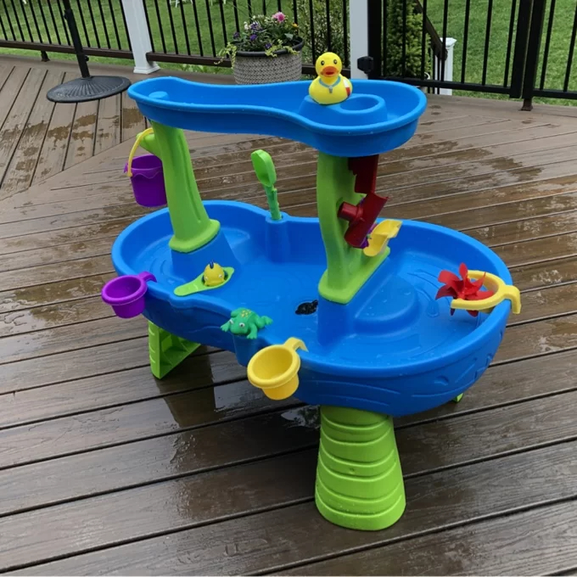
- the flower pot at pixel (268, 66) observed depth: 3.73 m.
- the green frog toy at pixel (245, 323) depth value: 1.65 m.
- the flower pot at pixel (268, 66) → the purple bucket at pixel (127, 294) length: 2.13 m.
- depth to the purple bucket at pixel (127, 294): 1.81 m.
